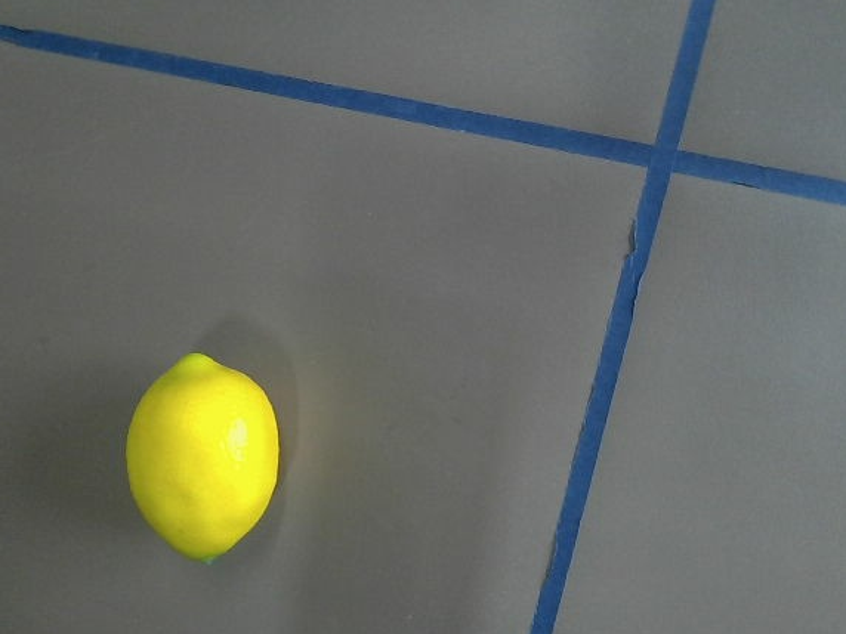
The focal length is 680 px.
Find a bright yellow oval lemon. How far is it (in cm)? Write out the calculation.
Position in the image: (203, 445)
Edges: (143, 515), (264, 393)
Apparent size = √((264 - 143)² + (515 - 393)²) = 172 px
True size ≈ 7.2 cm
Depth = focal length × true size / apparent size = 680 × 7.2 / 172 = 28.5 cm
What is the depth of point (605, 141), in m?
0.31
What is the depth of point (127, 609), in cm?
36.0
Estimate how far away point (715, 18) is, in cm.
29.9
